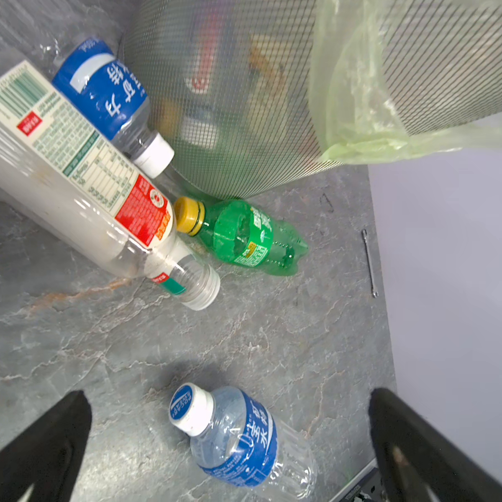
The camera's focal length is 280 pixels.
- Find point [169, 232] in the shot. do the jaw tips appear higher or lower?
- In the shot, the jaw tips appear lower than point [169, 232].
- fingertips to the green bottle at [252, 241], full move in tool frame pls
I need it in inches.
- Move the gripper 1.2 in right, 1.1 in down and 7.1 in forward.
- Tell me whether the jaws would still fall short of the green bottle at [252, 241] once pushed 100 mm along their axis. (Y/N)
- Y.
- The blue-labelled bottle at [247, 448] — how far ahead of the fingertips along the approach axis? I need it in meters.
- It's 0.065 m.
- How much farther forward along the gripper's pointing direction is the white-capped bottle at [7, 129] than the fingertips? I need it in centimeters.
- Roughly 8.5 cm.
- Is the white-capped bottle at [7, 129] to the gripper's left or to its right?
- I'm going with left.
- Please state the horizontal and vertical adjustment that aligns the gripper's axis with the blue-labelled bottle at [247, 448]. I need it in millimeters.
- Move 20 mm right and 138 mm down.
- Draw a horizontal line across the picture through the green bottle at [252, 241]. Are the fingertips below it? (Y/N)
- Y.
